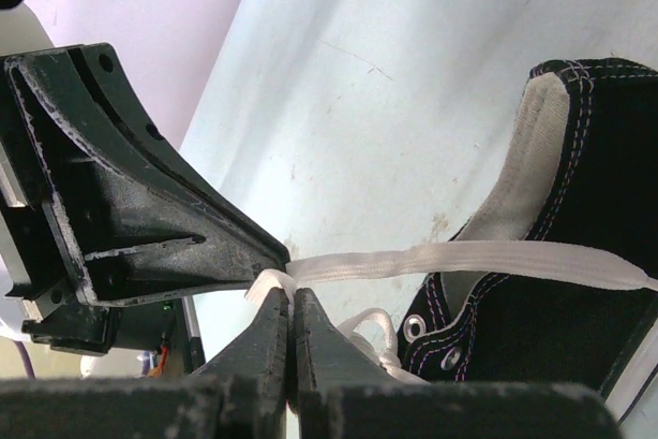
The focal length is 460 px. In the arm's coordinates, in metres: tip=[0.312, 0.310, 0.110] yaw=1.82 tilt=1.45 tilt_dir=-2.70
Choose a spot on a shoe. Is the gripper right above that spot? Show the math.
Shoe: at (618, 185)
Going straight down, the gripper lands at: (492, 337)
Gap right in the picture ≈ 0.079 m
Gap up in the picture ≈ 0.019 m
Picture right, in the arm's axes = (cos(yaw), sin(yaw)) = (cos(1.82), sin(1.82)) = (-0.247, 0.969)
Picture up, in the arm's axes = (-sin(yaw), cos(yaw)) = (-0.969, -0.247)
Move = gap right × picture right + gap up × picture up = 0.079 × (-0.247, 0.969) + 0.019 × (-0.969, -0.247) = (-0.038, 0.072) m
Goal = tip + move = (0.312, 0.310) + (-0.038, 0.072) = (0.274, 0.382) m
Length of the move = √((-0.038)² + 0.072²) = 0.081 m
Lined up (within 0.02 m)? 0.081 ≥ 0.02, so no
